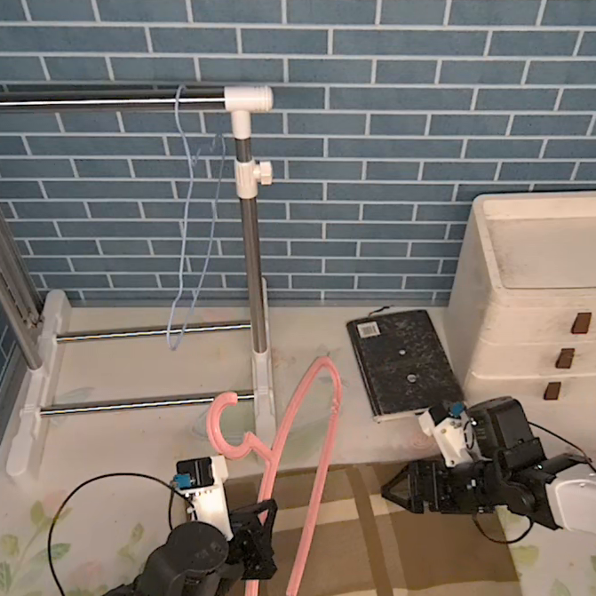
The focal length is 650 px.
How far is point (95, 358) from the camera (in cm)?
114.9
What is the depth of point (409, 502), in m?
0.826
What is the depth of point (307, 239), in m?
1.163
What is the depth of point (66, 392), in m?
1.106
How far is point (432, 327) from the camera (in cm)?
118.3
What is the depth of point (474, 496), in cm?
79.9
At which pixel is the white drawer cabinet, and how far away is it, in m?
(559, 297), 0.904 m
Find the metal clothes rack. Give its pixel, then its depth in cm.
(42, 331), 113.2 cm
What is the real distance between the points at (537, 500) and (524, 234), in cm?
46.0
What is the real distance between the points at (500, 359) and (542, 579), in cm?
32.3
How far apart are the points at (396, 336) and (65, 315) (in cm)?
60.1
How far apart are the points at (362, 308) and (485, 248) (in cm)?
33.9
